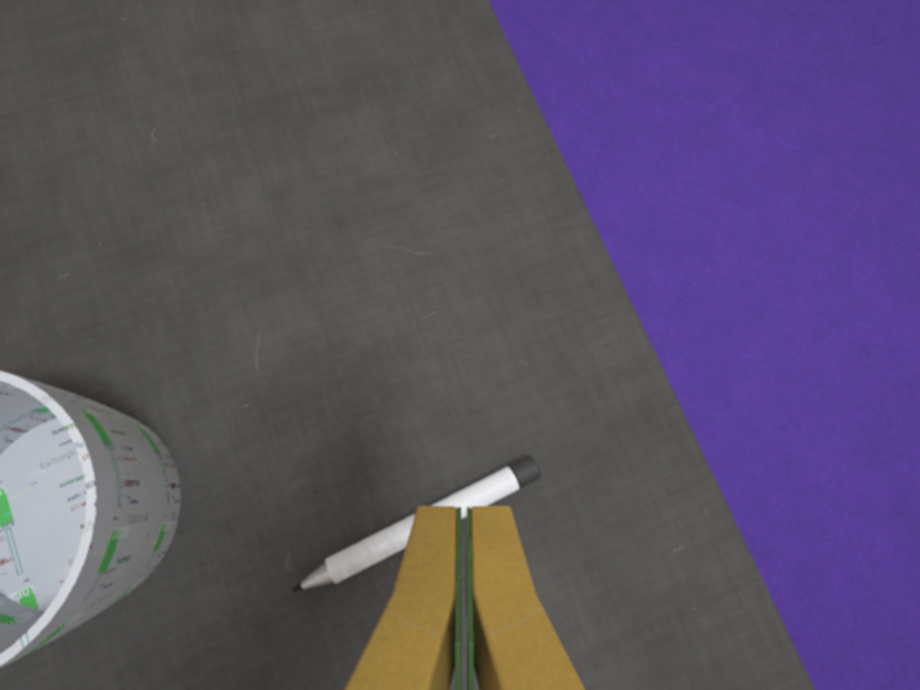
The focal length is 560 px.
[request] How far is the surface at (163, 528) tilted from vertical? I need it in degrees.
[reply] 6°
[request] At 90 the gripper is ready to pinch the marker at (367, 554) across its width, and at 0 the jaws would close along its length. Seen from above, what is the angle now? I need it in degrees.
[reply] 26°
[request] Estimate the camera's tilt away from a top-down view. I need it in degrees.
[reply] 13°
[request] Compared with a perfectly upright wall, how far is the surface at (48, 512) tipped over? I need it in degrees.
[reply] 90°
